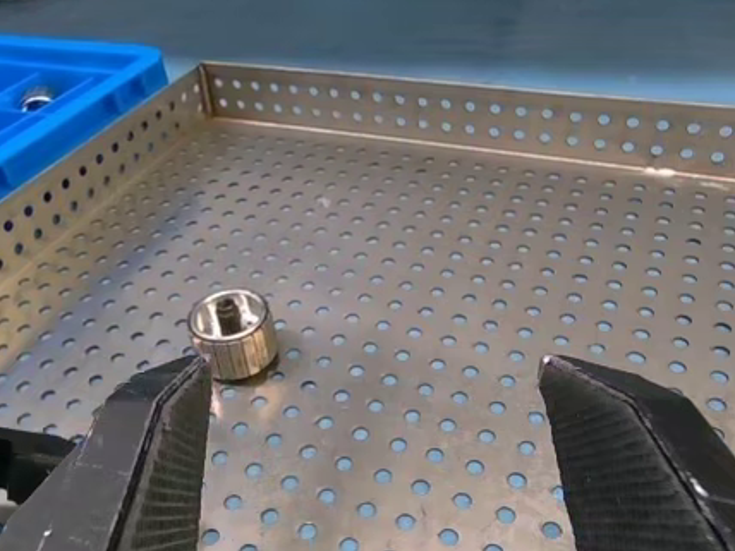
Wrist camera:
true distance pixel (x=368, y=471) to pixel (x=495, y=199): 19.4 cm
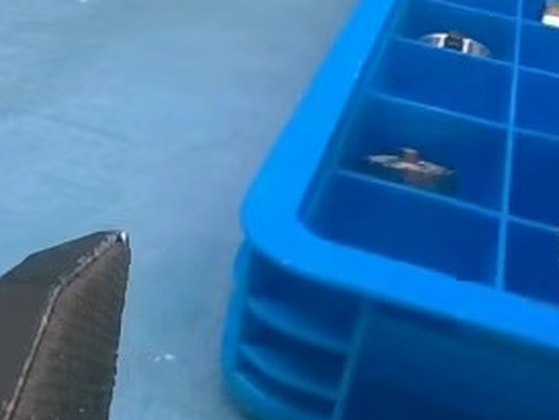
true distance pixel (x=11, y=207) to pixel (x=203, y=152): 7.4 cm
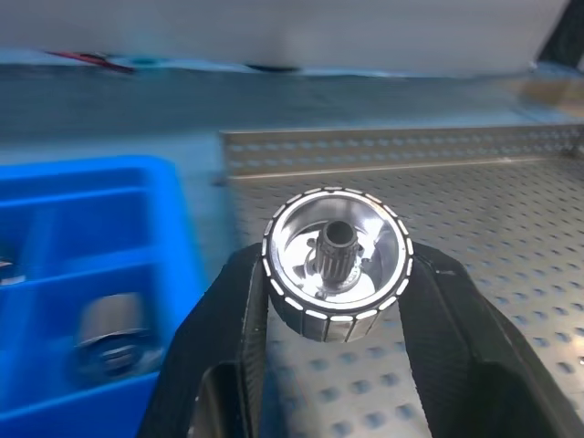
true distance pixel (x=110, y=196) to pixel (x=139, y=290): 6.3 cm
